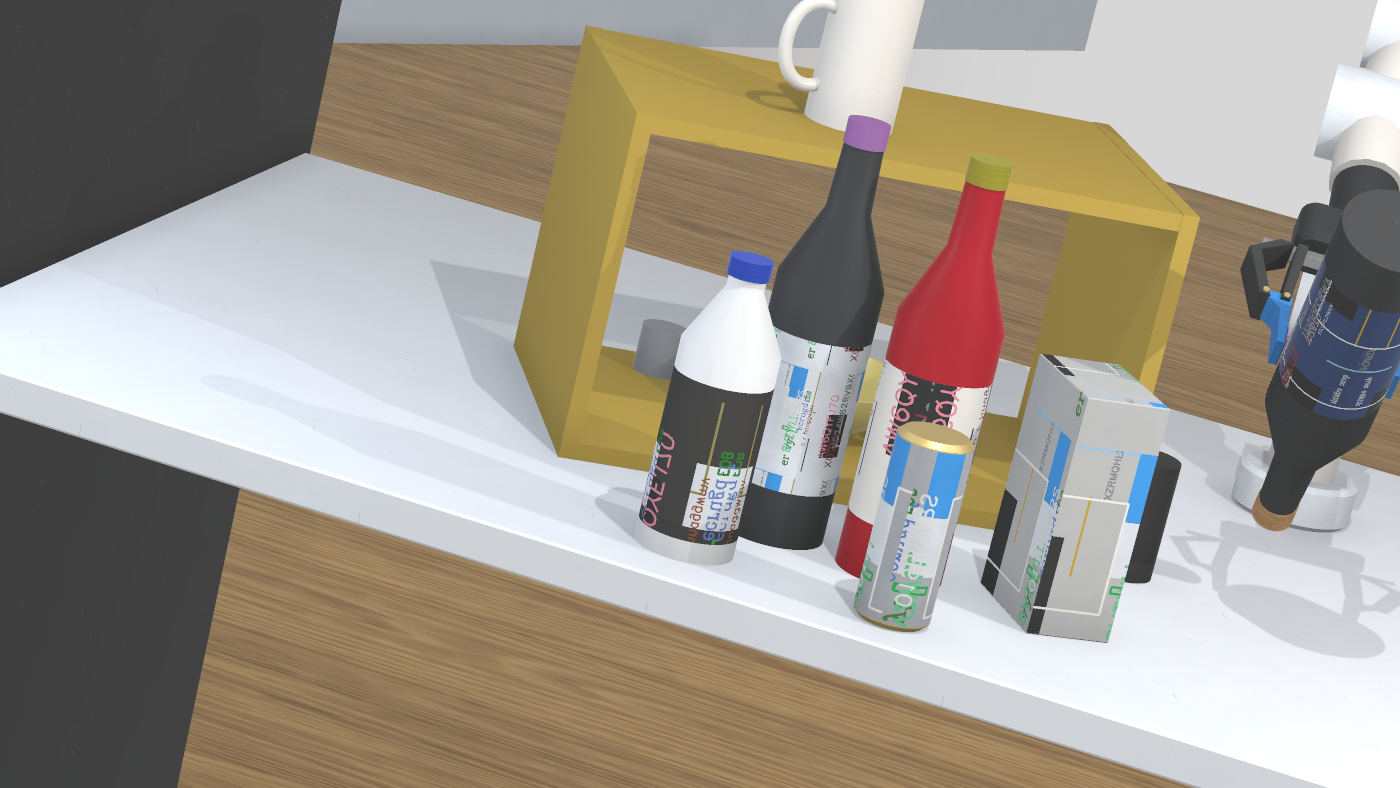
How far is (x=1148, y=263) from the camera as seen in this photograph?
3.254m

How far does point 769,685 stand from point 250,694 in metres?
0.634

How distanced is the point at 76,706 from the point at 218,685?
668mm

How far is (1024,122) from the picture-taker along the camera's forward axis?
11.095ft

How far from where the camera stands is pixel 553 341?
3.267 metres

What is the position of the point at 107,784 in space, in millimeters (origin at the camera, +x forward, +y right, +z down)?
(3837, -511, 337)

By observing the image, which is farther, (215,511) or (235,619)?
(235,619)

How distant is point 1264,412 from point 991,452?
2972 mm

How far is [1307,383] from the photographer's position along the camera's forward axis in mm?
3035

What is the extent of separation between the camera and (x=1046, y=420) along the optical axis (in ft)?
9.994

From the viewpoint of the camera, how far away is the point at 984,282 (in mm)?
3019

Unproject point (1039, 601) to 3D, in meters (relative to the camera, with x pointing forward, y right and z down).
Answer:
(3.027, 0.231, 0.141)

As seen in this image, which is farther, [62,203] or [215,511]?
[215,511]

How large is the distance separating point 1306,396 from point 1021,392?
0.613m

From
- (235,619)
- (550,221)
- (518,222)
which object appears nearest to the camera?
(550,221)

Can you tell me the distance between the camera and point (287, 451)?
3046mm

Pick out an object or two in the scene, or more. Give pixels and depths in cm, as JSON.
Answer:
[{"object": "bottle", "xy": [820, 351], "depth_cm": 305.0}]

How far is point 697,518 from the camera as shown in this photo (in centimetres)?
300.3
